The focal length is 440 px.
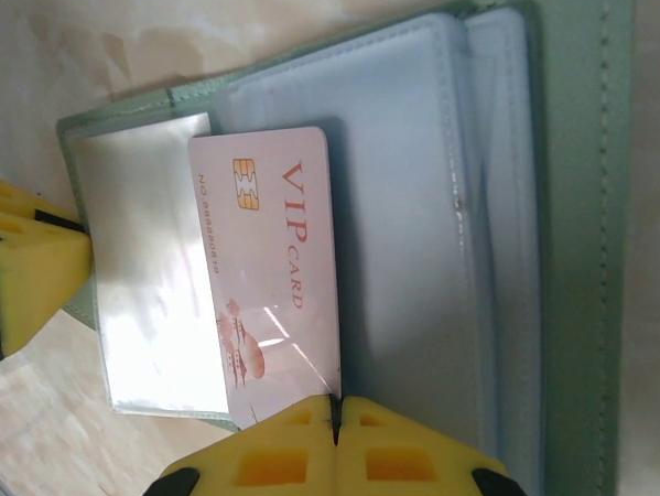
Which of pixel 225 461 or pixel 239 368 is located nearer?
pixel 225 461

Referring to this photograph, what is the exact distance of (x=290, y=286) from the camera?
3.88 inches

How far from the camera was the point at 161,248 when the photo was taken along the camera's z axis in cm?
12.9

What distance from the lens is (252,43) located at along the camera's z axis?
10.5cm

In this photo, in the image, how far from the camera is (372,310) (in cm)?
9.4

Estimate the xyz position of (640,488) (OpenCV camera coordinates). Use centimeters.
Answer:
(6.4, 5.0, 8.7)

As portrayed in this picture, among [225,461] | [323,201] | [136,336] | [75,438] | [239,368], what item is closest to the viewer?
[225,461]

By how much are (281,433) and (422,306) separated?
3.6cm

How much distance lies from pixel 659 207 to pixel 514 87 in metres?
0.033

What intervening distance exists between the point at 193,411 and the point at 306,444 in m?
0.086

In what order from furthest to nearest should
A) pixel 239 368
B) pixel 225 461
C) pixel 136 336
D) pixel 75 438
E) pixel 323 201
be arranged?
pixel 75 438 → pixel 136 336 → pixel 239 368 → pixel 323 201 → pixel 225 461

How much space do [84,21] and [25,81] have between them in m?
0.040

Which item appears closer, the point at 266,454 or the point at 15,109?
the point at 266,454

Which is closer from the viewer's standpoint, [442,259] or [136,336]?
[442,259]

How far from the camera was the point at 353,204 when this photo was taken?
89mm

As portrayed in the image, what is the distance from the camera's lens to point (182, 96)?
11.8cm

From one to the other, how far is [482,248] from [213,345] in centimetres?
8.6

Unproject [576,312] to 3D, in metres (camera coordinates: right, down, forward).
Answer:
(0.049, 0.013, 0.084)

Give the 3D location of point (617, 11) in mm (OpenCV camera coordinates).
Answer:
(47, -39, 70)

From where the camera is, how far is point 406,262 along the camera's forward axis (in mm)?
86

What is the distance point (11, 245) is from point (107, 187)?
1.23 inches

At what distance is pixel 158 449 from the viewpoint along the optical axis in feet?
0.565

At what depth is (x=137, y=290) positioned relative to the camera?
138 mm
